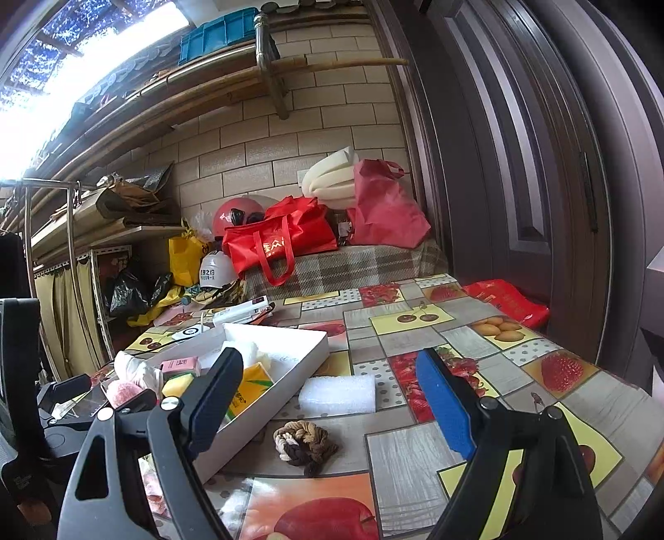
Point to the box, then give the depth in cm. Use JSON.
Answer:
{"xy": [265, 420], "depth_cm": 24.9}

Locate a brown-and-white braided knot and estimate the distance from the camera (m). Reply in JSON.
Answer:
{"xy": [305, 447], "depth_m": 0.199}

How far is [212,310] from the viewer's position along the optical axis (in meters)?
0.743

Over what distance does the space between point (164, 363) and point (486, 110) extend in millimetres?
1143

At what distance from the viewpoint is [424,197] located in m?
0.955

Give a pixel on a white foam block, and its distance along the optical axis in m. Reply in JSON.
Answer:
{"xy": [337, 394], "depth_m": 0.271}

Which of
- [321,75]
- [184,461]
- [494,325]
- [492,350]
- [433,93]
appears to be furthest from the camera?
[321,75]

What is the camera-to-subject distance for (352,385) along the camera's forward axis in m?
0.282

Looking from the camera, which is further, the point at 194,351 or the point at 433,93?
the point at 433,93

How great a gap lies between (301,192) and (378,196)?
46.9cm

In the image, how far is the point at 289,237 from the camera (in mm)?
841

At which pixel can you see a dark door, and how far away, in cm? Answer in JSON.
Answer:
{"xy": [518, 165], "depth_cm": 56.9}

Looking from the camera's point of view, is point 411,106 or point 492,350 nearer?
point 492,350

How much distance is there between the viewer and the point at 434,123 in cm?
75.0

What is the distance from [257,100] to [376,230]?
990 millimetres

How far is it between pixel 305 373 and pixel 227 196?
44.15 inches

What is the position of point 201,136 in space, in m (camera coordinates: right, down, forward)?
(-0.702, -0.792, 1.110)

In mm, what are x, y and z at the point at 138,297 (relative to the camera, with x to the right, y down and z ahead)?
(-845, 70, 899)

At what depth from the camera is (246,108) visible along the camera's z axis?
1.085 meters

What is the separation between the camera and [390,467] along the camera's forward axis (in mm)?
173

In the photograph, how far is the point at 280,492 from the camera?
0.156m
